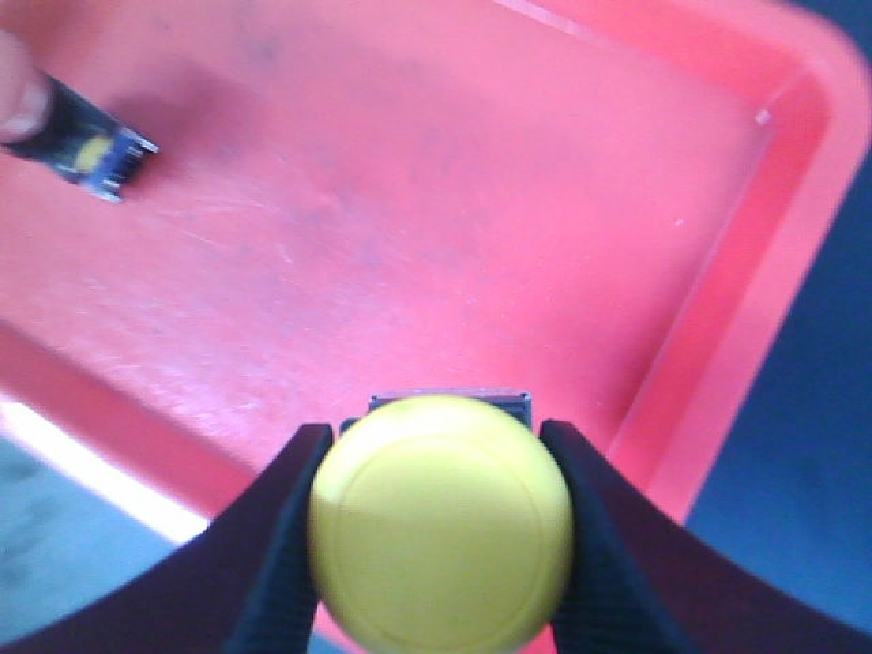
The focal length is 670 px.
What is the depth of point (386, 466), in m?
0.092
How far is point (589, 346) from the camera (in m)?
0.258
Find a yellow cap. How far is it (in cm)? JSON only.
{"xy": [440, 514], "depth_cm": 8.9}
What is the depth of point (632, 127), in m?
0.267
